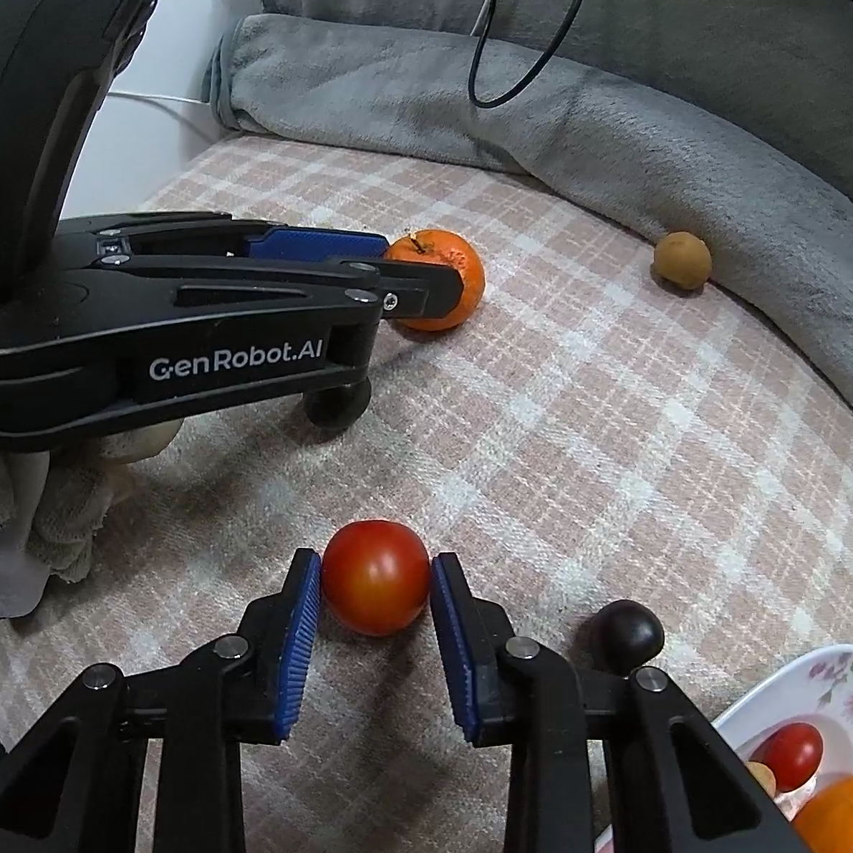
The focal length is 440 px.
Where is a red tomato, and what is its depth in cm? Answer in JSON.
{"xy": [377, 588], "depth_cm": 11.1}
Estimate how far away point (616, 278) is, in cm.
16.5
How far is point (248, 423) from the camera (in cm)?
16.8
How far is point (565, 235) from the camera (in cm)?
17.9
